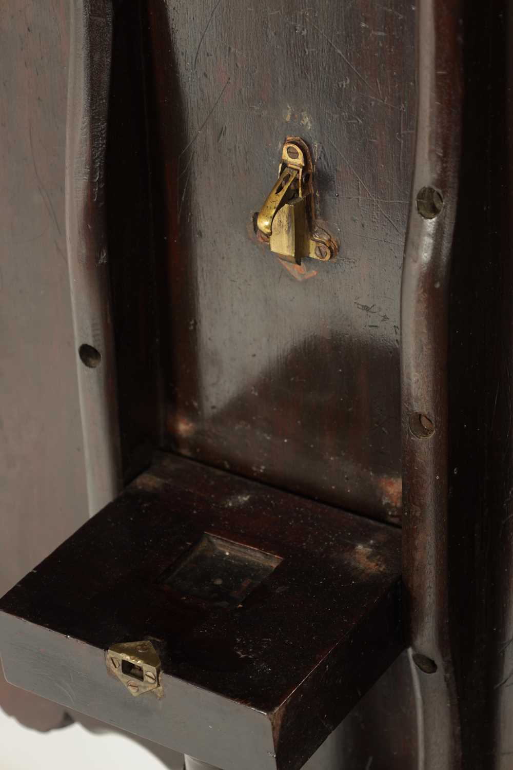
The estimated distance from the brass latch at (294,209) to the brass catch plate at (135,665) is 14.2 cm.
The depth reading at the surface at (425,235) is 57.0 cm.
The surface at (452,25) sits 54.5 cm from the camera.
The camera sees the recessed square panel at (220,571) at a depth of 63.8 cm.
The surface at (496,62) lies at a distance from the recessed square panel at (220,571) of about 18.1 cm.
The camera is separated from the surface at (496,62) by 56.3 cm.
